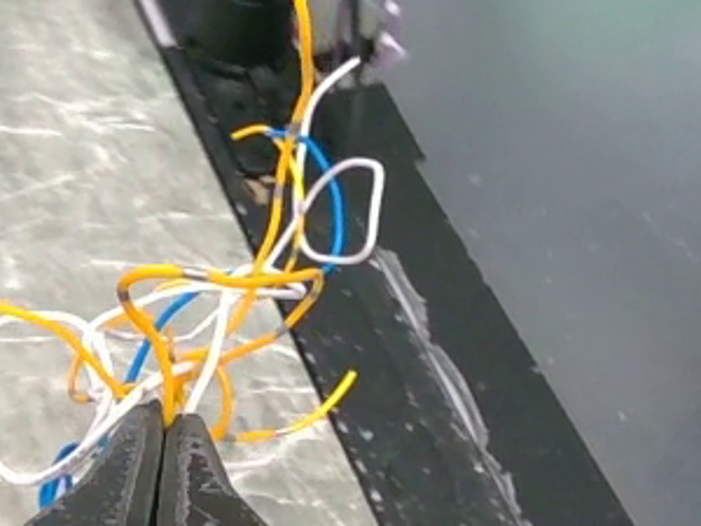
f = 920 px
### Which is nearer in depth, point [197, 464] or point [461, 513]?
Point [197, 464] is closest.

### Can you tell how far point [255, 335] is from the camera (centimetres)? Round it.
I'd say 49 centimeters.

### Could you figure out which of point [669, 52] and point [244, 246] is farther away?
Point [669, 52], it's more distant.

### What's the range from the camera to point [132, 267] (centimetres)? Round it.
Point [132, 267] sits about 49 centimeters away.

